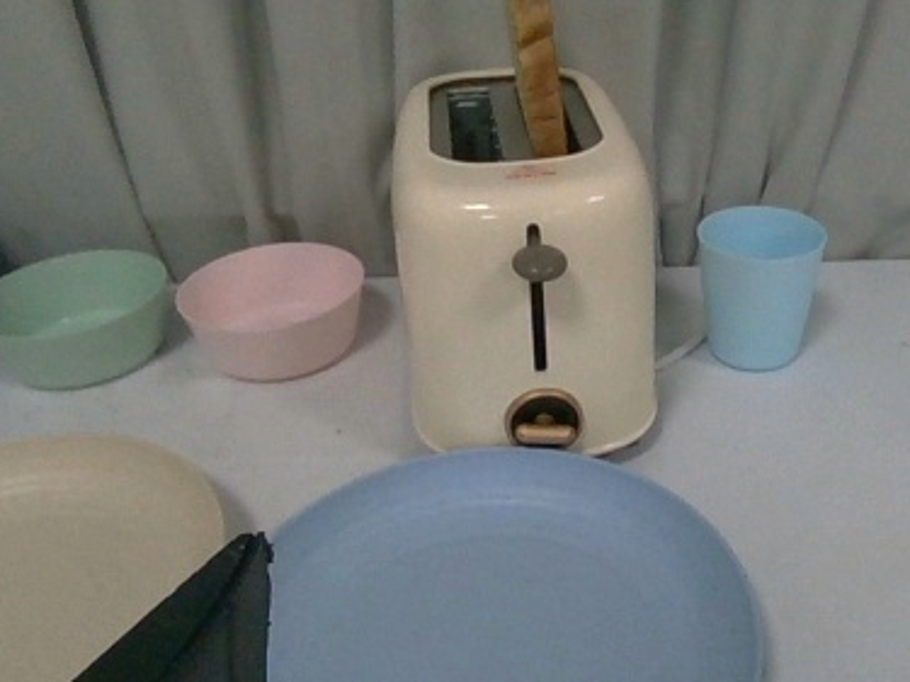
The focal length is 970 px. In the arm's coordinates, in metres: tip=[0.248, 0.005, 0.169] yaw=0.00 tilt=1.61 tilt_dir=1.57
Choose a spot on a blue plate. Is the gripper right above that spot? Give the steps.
Blue plate: at (498, 663)
Going straight down, the gripper lands: below the picture
Gap right in the picture ~ -0.037 m
Gap up in the picture ~ 0.215 m
Picture right, in the arm's axes = (cos(yaw), sin(yaw)) = (cos(0.00), sin(0.00)) = (1.000, 0.000)
Picture up, in the arm's axes = (-sin(yaw), cos(yaw)) = (0.000, 1.000)
Move = gap right * picture right + gap up * picture up = -0.037 * (1.000, 0.000) + 0.215 * (0.000, 1.000) = (-0.037, 0.215) m
New position = tip + move = (0.248, 0.005) + (-0.037, 0.215) = (0.211, 0.220) m
Length of the move = sqrt((-0.037)**2 + 0.215**2) = 0.218 m
Lined up (within 0.02 m)? 0.218 >= 0.02, so no
